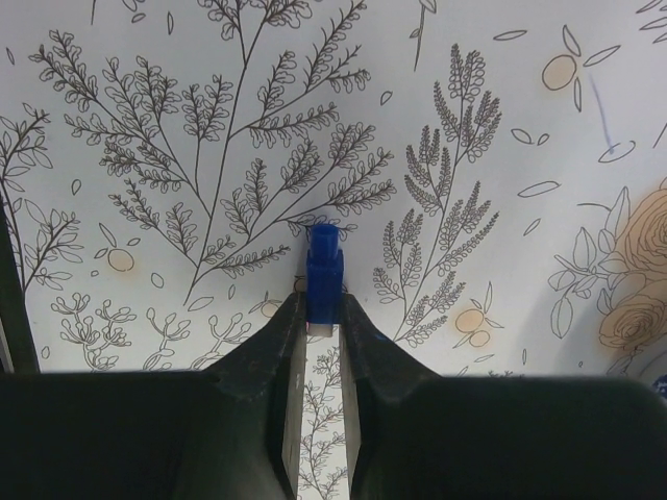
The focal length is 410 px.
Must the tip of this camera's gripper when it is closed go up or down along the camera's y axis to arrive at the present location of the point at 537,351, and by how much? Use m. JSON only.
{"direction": "down", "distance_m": 0.022}

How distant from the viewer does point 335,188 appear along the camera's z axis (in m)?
0.129

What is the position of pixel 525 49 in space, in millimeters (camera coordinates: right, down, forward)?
(55, -56, 110)

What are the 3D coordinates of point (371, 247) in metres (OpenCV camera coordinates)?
(0.016, -0.002, 0.140)

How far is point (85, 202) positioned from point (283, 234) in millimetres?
64

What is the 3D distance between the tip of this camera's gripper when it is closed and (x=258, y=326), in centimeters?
2.7

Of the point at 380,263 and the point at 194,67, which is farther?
the point at 380,263

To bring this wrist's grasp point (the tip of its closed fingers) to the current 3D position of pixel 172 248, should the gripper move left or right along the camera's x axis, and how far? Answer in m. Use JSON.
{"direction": "left", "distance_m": 0.051}

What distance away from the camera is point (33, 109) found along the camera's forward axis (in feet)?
0.378

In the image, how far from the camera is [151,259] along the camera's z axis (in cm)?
14.1

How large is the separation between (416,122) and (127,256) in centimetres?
10.5

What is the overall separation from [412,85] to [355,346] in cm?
7.4

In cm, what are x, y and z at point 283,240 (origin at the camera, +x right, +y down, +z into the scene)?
(-1.4, -0.5, 13.8)

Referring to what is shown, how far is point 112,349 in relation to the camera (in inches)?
6.35

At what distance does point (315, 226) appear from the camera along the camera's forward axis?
0.135 metres

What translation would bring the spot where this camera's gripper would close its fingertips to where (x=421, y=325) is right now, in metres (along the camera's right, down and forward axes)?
(0.039, 0.010, 0.009)

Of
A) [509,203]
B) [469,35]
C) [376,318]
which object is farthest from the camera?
[376,318]

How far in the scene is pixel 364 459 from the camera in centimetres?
6.3

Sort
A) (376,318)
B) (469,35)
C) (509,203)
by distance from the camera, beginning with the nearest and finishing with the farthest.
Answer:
1. (469,35)
2. (509,203)
3. (376,318)

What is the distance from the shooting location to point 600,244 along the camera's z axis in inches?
5.59

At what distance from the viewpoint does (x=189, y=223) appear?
134mm

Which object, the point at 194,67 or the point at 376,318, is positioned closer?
the point at 194,67

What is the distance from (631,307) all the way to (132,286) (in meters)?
0.188

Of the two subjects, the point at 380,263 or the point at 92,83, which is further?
the point at 380,263

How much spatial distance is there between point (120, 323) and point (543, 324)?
0.164 metres

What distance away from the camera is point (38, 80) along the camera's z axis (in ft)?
0.366

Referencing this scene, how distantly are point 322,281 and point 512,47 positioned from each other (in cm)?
8.8
